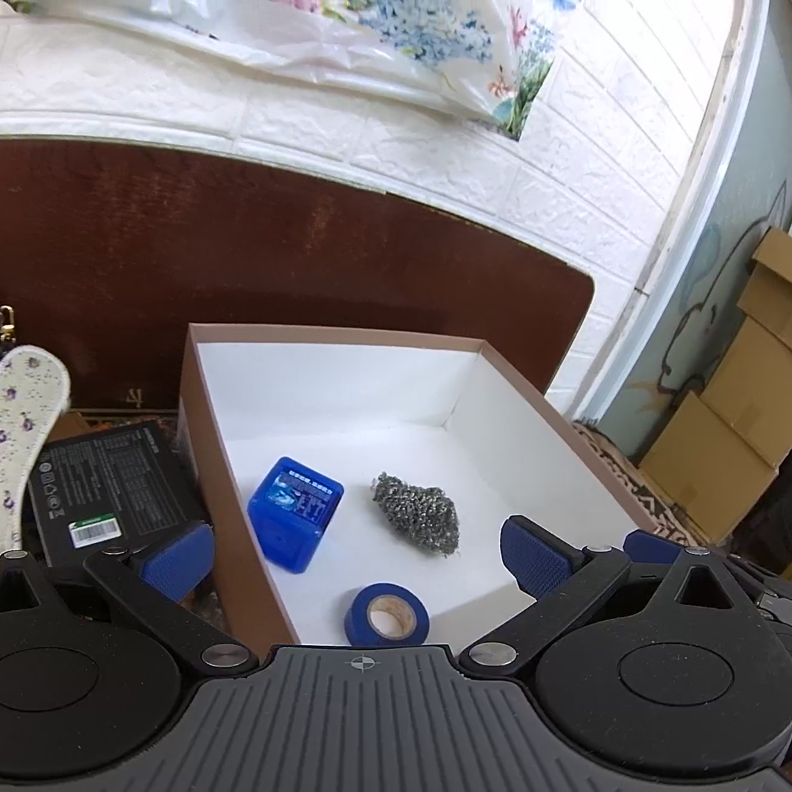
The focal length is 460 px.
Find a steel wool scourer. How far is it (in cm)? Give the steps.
Location: (416, 512)
Opposite edges: (375, 503), (459, 527)
Size in the image = sqrt((459 - 375)**2 + (527 - 503)**2) = 87 px
Physical size ~ 7.3 cm
Distance from the camera = focal length * physical size / size in the image = 460 * 7.3 / 87 = 38.6 cm
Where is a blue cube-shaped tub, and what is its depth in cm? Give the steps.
Location: (295, 515)
Opposite edges: (251, 496), (324, 532)
Size in the image = sqrt((324 - 251)**2 + (532 - 496)**2) = 81 px
Physical size ~ 5.4 cm
Distance from the camera = focal length * physical size / size in the image = 460 * 5.4 / 81 = 30.7 cm
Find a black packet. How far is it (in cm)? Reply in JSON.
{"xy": [112, 486], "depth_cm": 24.6}
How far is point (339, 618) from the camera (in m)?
0.301
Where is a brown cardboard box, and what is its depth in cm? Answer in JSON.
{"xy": [204, 426], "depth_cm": 26.1}
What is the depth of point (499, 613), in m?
0.342
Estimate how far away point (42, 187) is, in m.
0.230
